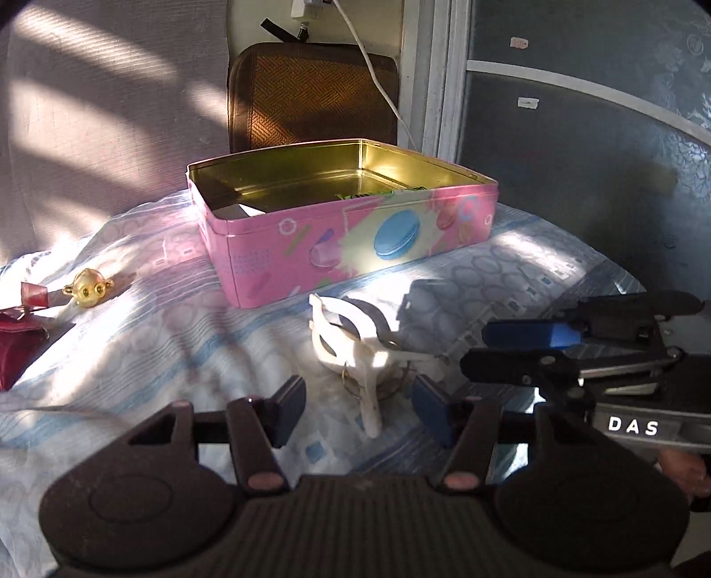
what is distance between the small gold trinket at (89, 289) and the white plastic clip at (356, 351)
Measure in m. 0.243 meters
what is distance between the brown woven cushion at (311, 94) and the pale blue patterned sheet at (187, 338)
Measure in m. 0.464 meters
what is distance between the open pink tin at (356, 249) and pixel (383, 65)
Measure in m. 0.505 meters
